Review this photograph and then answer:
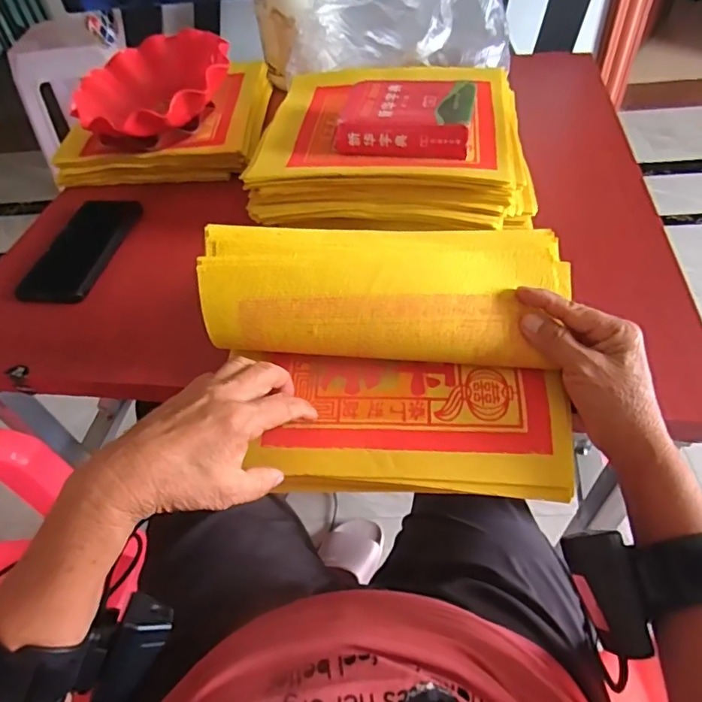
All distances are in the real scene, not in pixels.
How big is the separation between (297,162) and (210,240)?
0.716 ft

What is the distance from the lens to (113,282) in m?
0.54

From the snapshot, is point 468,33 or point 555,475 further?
point 468,33

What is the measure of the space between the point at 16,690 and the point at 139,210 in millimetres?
498

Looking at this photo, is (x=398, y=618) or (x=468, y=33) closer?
(x=398, y=618)

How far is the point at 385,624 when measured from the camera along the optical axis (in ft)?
1.12

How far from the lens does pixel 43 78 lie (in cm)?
145.1

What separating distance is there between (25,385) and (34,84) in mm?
1360

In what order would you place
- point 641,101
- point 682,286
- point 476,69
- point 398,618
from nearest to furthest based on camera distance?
point 398,618 → point 682,286 → point 476,69 → point 641,101

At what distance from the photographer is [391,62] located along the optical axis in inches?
26.02

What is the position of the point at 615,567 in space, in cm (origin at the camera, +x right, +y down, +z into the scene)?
(16.2, 13.2, 31.7)

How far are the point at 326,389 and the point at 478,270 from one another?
5.71 inches

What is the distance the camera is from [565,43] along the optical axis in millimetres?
1104

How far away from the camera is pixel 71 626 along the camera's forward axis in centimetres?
28.3

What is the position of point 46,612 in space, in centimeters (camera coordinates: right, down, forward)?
(-16.1, 13.8, 27.3)

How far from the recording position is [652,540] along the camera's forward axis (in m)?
0.32

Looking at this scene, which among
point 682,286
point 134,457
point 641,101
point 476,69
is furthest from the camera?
point 641,101

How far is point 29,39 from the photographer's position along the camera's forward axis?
1395 millimetres

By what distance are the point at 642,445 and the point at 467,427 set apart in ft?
0.36

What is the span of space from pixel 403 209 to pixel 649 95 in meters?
2.19

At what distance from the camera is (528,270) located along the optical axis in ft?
1.27

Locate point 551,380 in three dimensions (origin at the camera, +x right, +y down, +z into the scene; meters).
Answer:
(0.149, 0.022, 0.385)

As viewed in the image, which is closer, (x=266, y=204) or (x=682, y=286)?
(x=682, y=286)
